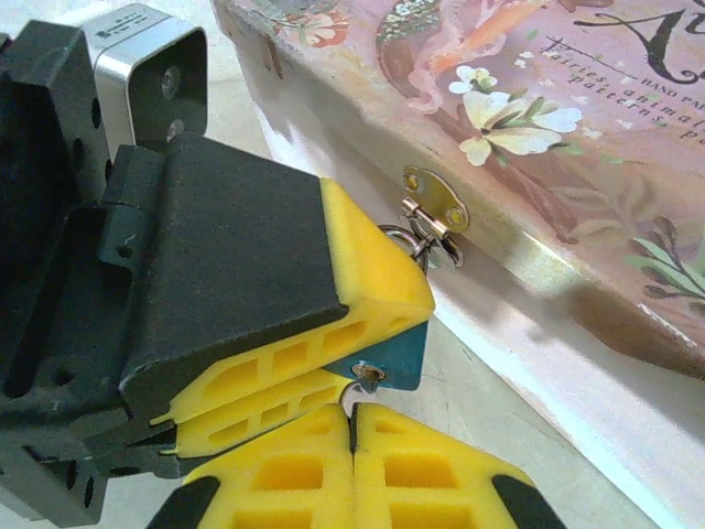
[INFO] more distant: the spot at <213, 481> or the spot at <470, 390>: the spot at <470, 390>
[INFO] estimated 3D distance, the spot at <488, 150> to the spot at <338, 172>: 6.8 cm
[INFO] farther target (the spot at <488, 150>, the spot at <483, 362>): the spot at <483, 362>
